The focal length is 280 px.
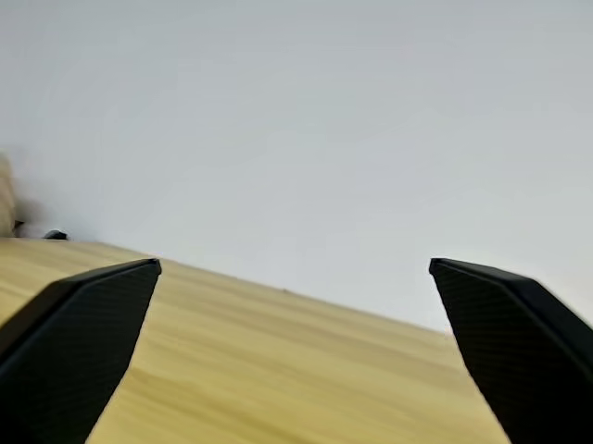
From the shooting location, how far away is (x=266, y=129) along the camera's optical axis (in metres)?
0.69

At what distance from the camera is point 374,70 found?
23.49 inches

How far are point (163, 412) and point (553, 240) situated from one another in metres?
0.69

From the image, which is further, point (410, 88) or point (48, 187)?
point (48, 187)

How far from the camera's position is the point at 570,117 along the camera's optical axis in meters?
0.51

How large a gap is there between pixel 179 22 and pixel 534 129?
0.85 metres

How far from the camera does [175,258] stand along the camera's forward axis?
0.80 meters

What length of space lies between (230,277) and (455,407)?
0.57 meters

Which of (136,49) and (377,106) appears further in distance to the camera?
(136,49)

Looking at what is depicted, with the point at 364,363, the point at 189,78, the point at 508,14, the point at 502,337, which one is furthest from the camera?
the point at 189,78

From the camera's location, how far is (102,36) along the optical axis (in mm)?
802

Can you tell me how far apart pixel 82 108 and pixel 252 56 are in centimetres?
56.7

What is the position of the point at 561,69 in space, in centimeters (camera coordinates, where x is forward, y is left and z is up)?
(51.1, -49.4, 31.6)

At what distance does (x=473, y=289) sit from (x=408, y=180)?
58.2 centimetres

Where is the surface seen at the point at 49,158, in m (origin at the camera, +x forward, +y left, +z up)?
(0.899, 0.794, 0.260)

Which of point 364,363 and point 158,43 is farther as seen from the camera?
point 158,43

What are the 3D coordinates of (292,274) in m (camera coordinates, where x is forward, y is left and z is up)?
(0.705, 0.011, -0.088)

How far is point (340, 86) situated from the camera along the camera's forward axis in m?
0.62

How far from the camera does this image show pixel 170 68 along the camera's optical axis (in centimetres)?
74.8

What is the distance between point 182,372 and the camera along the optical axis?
30.3 cm

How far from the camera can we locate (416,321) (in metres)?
0.63

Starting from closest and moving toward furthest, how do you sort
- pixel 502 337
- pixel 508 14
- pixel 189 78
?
pixel 502 337
pixel 508 14
pixel 189 78

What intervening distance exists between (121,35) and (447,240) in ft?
3.32
